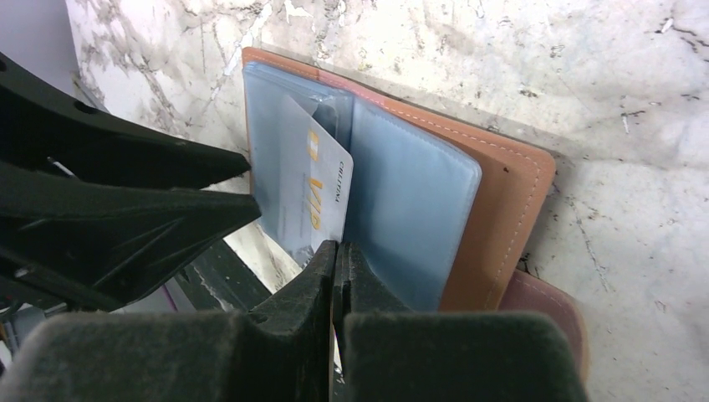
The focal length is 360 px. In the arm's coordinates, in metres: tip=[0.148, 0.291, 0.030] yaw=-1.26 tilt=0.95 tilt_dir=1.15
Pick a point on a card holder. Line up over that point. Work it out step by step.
Card holder: pixel (502, 193)
Where the gripper would land: (374, 235)
Error right in the picture ≈ 0.059 m
Error up in the picture ≈ 0.033 m
Picture right, in the arm's axes = (cos(yaw), sin(yaw)) = (cos(-1.26), sin(-1.26)) = (0.306, -0.952)
Picture up, in the arm's axes = (-sin(yaw), cos(yaw)) = (0.952, 0.306)
Move = error right × picture right + error up × picture up = 0.059 × (0.306, -0.952) + 0.033 × (0.952, 0.306) = (0.049, -0.046) m
Goal = tip + move = (0.148, 0.291) + (0.049, -0.046) = (0.197, 0.245) m
Distance to move = √(0.049² + (-0.046)²) = 0.067 m
Lined up before the move (within 0.02 m)? 0.067 ≥ 0.02, so no
